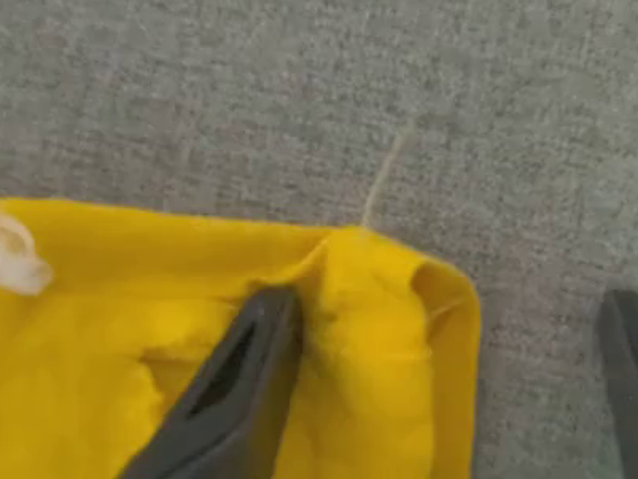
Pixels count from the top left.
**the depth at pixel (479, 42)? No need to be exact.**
10 cm, roughly.

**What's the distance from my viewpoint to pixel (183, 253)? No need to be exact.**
Roughly 10 cm from the viewpoint.

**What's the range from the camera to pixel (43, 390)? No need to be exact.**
About 10 cm.

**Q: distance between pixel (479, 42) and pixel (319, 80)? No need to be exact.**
Estimated: 2 cm.

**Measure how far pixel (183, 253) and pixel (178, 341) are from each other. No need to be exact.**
It comes to 1 cm.

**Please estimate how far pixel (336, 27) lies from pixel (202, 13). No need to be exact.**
~2 cm

